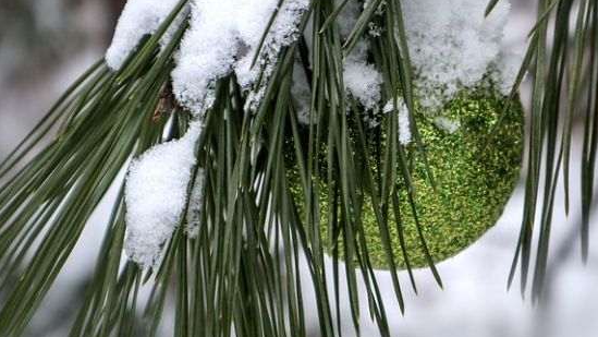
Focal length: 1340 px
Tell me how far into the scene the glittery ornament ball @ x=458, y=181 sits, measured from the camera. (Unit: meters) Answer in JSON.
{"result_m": 0.445}
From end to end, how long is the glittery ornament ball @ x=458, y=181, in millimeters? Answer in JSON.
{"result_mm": 72}
